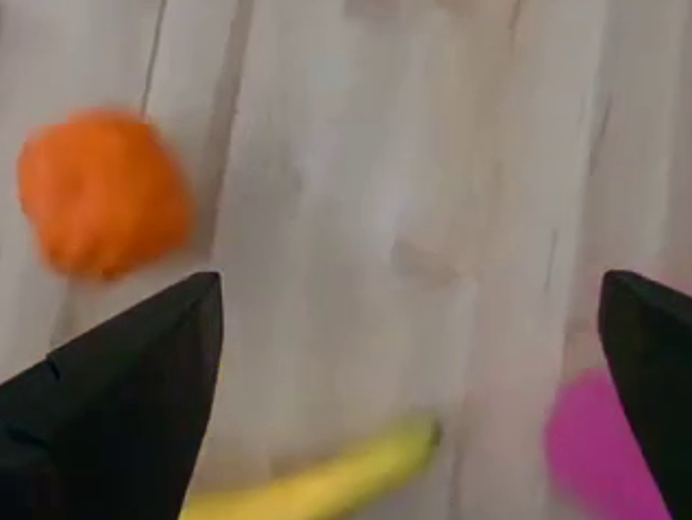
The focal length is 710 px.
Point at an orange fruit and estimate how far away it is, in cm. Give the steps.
Location: (101, 190)
Edges: (76, 109), (130, 270)
Apparent span = √((130 - 76)² + (270 - 109)²) = 170 px
Actual span ≈ 7.0 cm
Distance = focal length · actual span / apparent span = 710 · 7.0 / 170 = 29.2 cm
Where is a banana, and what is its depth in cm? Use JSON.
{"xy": [301, 490], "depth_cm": 30.1}
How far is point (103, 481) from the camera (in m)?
0.066
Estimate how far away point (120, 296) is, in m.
0.335
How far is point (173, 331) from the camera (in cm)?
8.3
